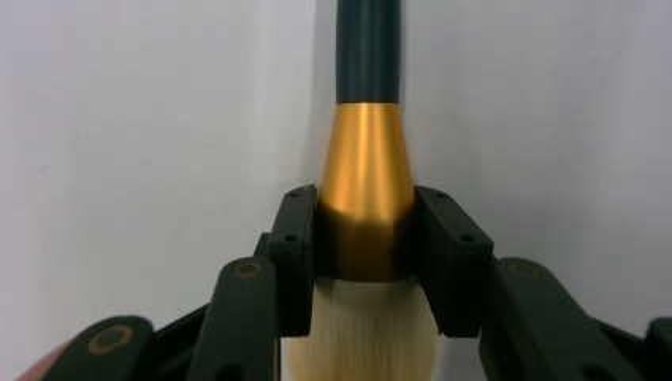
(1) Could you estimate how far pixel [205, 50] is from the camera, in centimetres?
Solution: Roughly 10.2 cm.
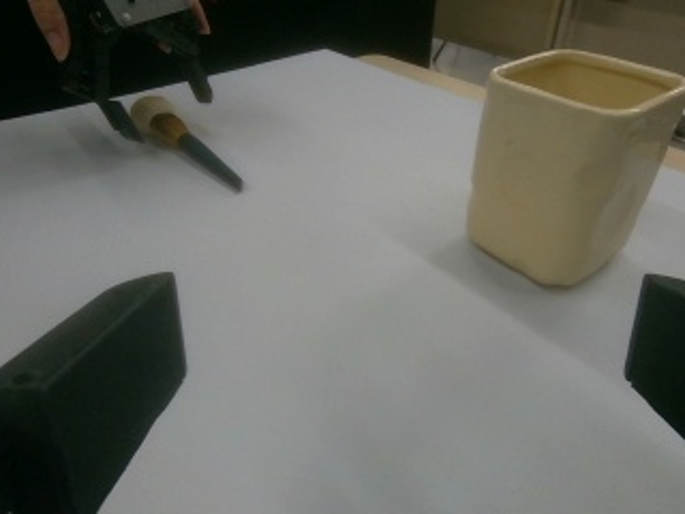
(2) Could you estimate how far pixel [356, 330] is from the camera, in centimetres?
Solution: Roughly 25.0 cm.
